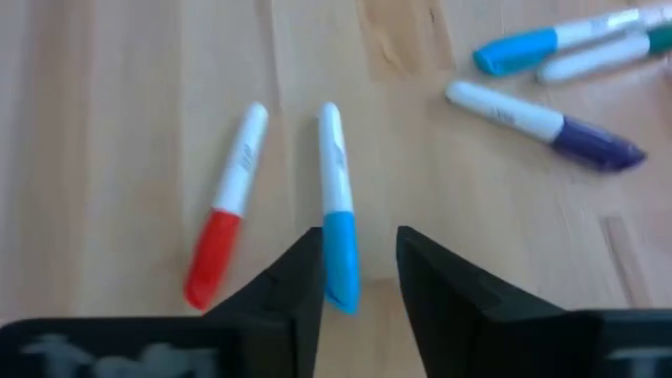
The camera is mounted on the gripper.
Query: Of the red-capped marker at 224,210 and the blue-capped marker at 336,205, how many sit further left in the photo than the blue-capped marker at 336,205: one or none?
Result: one
Query: To line the blue-capped marker at 336,205 up vertically with the red-capped marker at 224,210 in the picture, must the blue-capped marker at 336,205 slide to the right?
Result: no
Query: Judging by the camera image, is 'the gripper is not to the left of the purple-capped marker at 551,125' false or true?
Result: false
